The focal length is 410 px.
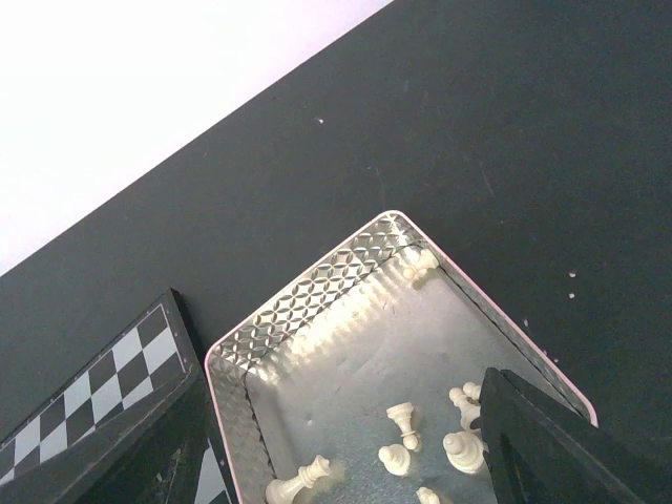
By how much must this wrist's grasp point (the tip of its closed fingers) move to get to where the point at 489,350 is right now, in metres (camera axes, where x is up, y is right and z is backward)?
(-0.024, 0.091, -0.147)

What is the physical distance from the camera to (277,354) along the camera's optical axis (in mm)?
313

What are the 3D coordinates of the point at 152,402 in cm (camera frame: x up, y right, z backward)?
(-2.8, -3.3, -7.5)

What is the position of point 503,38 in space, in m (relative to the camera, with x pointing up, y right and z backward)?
(0.206, 0.165, -0.390)

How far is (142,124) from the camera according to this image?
0.582 meters

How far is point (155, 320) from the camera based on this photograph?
384mm

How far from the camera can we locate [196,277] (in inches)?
16.28

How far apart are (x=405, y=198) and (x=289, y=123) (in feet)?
0.704

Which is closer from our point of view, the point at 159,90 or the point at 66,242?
the point at 159,90

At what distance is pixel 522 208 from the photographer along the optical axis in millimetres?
286

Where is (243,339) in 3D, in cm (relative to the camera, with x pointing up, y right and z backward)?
(-6.2, -6.4, -29.6)

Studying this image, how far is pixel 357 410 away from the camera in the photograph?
0.262 meters

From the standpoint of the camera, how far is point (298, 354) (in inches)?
12.00

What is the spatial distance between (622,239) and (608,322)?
5.4 centimetres

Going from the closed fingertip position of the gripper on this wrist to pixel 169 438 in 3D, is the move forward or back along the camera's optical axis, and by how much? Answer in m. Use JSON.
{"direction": "back", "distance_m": 0.020}

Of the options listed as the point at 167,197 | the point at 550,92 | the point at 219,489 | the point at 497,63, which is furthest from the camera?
the point at 167,197

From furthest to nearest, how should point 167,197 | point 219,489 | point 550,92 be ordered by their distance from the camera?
point 167,197 → point 550,92 → point 219,489

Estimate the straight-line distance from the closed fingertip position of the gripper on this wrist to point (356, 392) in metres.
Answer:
0.183

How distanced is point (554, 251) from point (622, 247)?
36 millimetres

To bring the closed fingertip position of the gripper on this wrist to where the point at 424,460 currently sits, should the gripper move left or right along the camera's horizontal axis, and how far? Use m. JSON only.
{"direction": "right", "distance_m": 0.049}

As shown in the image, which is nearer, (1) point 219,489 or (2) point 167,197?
(1) point 219,489

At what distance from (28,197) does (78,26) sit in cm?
27.6

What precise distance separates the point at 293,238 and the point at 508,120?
0.683 feet

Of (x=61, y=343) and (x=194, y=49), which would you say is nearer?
(x=61, y=343)

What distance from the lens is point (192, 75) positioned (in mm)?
553

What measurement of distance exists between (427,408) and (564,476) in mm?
191

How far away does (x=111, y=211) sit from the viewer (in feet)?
1.932
